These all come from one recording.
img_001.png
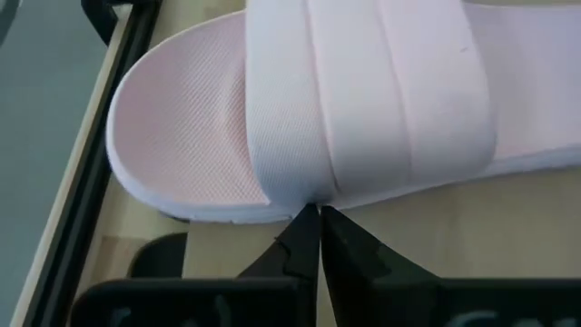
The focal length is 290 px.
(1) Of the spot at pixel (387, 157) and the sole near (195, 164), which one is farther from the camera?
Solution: The sole near (195, 164) lies farther out.
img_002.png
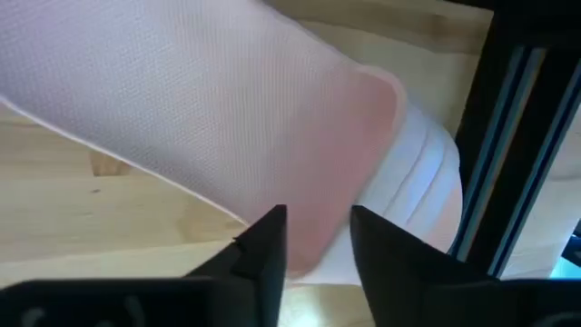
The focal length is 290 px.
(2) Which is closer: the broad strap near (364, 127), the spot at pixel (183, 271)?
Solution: The nearer one is the broad strap near (364, 127).
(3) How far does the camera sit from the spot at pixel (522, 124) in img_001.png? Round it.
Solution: Depth: 6 in.
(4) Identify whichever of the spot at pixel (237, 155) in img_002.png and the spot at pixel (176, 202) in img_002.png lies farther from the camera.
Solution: The spot at pixel (176, 202) in img_002.png.
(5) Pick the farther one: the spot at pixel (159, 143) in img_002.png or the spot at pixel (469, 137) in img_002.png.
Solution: The spot at pixel (469, 137) in img_002.png, it's more distant.
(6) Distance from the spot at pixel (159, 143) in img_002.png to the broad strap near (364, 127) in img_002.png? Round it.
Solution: About 5 in apart.
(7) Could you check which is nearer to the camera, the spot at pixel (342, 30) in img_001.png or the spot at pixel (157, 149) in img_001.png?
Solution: That's the spot at pixel (342, 30) in img_001.png.
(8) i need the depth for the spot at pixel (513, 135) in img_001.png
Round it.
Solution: Around 6 in.
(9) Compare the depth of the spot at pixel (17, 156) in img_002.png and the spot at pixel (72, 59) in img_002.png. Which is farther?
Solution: The spot at pixel (17, 156) in img_002.png, by depth.
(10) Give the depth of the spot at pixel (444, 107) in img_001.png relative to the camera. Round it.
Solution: The depth is 4 in.
